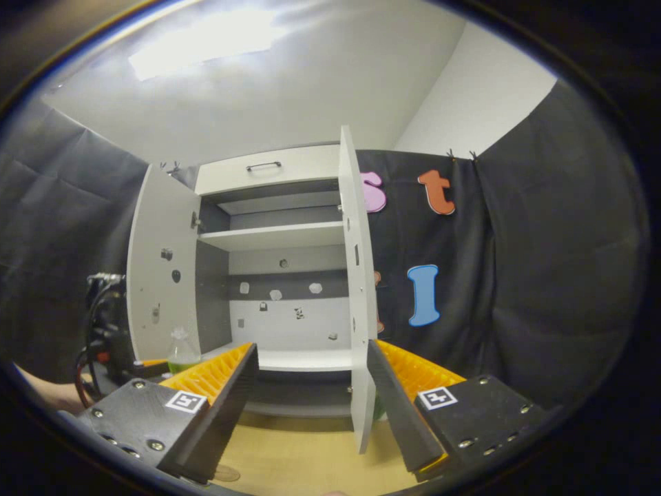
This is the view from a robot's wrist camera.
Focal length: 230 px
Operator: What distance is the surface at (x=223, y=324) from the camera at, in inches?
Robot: 28.5
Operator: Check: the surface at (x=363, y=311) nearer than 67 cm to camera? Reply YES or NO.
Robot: YES.
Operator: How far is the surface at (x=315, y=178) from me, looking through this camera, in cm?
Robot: 63.3
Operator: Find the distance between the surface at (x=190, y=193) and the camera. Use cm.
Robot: 55.7
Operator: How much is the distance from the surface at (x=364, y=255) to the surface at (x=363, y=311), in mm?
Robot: 97
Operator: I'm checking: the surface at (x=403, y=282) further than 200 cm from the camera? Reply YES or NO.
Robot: NO.
